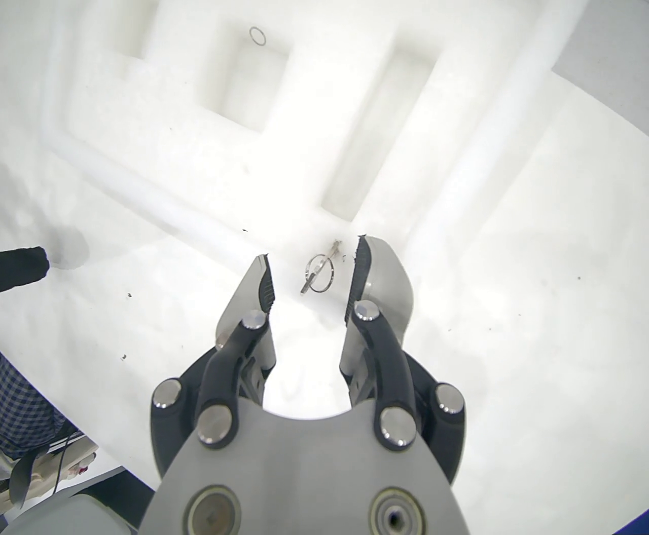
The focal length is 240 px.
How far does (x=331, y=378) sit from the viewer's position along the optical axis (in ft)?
0.68

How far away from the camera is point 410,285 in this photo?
10.2 cm

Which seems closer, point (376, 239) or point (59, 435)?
point (376, 239)

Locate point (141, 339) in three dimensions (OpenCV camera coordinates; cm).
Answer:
(-18.3, 8.5, 25.4)

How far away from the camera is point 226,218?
0.16 meters

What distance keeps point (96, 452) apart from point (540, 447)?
1.33 metres

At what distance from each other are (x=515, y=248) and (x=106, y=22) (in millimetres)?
317

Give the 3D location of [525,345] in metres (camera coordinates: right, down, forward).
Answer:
(0.151, 0.061, 0.162)

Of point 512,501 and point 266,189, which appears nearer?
point 266,189

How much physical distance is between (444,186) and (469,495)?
277 millimetres

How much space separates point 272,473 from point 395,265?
8.2 centimetres

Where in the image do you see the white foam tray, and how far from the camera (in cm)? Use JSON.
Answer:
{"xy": [167, 127], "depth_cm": 15.7}

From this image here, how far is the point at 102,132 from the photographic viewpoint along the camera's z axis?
16.8cm

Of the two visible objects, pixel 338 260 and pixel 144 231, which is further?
pixel 144 231

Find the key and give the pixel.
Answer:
(309, 282)

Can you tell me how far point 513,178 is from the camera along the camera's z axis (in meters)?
0.14

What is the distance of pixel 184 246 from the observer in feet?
0.70

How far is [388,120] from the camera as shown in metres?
0.13

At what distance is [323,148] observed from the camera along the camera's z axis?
138 mm
